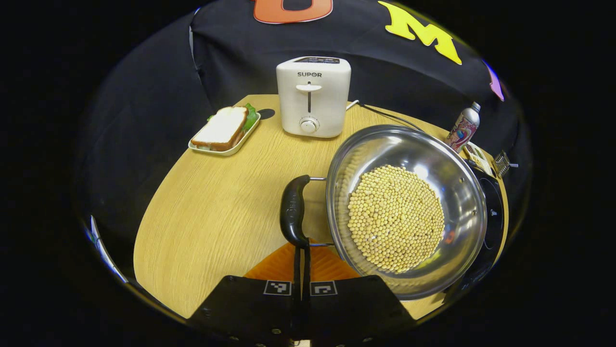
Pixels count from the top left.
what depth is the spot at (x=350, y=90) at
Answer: 45.6 centimeters.
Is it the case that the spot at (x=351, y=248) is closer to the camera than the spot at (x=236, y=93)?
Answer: Yep.
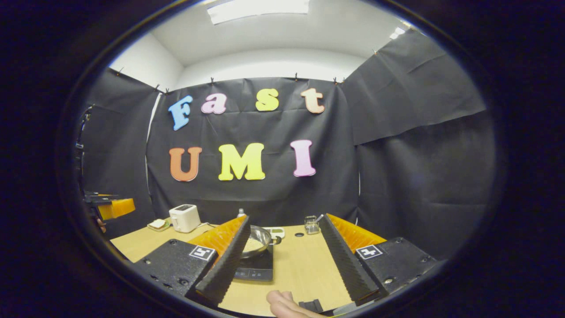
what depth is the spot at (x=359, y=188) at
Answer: 99.6 centimeters.
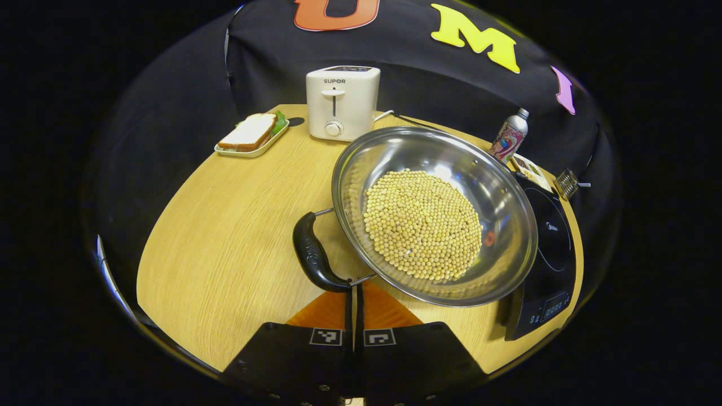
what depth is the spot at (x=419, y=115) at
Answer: 53.7 centimeters.
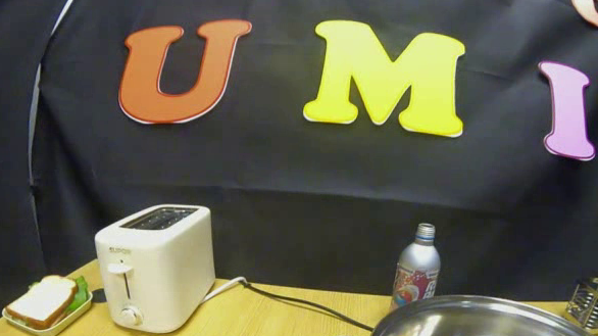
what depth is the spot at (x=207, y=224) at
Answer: 54.3 centimeters.
